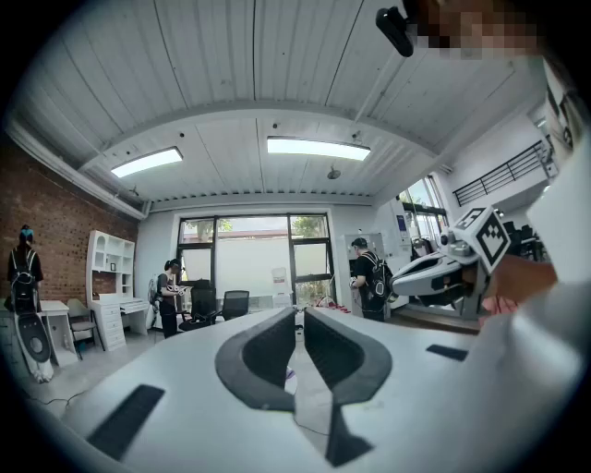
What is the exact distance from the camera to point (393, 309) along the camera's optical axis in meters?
2.456

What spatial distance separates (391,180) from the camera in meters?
2.488

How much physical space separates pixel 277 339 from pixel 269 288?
2.993 m

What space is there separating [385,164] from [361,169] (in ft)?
1.479

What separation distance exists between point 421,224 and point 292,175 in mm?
4687

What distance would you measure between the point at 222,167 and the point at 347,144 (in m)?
1.854

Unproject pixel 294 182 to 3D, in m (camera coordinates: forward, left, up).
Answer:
(2.560, 0.063, 1.079)

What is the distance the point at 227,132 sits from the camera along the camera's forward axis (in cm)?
133.6

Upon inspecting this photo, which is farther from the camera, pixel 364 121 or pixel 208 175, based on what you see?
pixel 208 175

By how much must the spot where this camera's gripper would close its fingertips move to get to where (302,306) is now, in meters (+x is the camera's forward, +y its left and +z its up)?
(2.664, -0.098, -1.384)

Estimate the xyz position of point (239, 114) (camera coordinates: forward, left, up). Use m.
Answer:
(1.005, 0.549, 1.186)

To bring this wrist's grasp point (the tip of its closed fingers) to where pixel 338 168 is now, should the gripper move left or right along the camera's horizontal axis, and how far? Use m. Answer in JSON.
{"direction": "right", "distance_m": 0.702}

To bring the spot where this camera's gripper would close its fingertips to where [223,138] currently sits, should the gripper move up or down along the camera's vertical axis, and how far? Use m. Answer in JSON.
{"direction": "up", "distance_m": 1.313}

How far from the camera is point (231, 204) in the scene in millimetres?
2751

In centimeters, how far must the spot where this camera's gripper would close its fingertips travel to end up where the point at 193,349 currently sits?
8.6

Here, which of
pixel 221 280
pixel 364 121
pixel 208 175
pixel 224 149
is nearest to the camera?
pixel 364 121

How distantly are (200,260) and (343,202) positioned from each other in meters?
3.504

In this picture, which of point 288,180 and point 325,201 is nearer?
point 288,180

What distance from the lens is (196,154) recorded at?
1.541m

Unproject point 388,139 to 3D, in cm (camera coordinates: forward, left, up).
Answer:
(153.3, -129.8, 141.2)

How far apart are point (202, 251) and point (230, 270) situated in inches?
31.42

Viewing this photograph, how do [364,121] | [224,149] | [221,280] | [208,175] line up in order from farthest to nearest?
[221,280] → [208,175] → [224,149] → [364,121]

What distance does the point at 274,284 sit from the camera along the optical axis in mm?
2354

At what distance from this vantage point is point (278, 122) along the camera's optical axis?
131.9cm

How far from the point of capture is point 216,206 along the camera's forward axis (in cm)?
271.2

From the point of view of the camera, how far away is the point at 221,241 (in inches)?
113.85

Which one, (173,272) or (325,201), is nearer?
(173,272)
